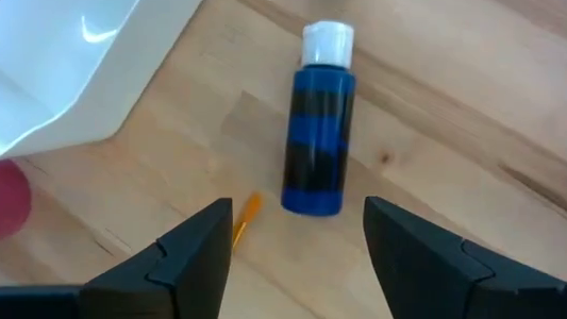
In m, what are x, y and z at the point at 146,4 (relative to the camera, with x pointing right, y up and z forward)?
(-0.066, 0.074, 0.162)

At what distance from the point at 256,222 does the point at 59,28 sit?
0.608 feet

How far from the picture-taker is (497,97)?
19.0cm

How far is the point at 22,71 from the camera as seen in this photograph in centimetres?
23.2

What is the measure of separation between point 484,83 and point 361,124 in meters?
0.07

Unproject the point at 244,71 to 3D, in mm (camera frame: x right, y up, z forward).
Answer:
(-24, 53, 210)

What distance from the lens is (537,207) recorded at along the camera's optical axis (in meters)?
0.19

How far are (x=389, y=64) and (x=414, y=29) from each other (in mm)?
23

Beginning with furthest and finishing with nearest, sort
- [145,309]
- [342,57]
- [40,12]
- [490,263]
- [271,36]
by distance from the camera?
[40,12] → [271,36] → [342,57] → [490,263] → [145,309]

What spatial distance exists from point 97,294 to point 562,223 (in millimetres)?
229

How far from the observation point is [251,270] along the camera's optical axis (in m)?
0.22

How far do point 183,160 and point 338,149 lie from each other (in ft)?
0.33

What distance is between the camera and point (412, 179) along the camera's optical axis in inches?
7.85

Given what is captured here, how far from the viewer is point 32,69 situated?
23.1cm

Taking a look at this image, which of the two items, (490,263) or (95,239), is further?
(95,239)

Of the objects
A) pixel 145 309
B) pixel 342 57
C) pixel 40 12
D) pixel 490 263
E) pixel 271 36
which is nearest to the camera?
pixel 145 309

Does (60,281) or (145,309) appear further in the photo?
(60,281)

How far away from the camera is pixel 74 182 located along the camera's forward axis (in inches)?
9.20

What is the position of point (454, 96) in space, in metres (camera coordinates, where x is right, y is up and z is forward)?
(0.094, 0.035, 0.193)

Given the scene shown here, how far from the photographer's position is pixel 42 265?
242 mm

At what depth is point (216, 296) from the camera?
0.279 ft

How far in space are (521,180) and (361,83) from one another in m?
0.10

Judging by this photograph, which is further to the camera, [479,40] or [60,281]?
[60,281]
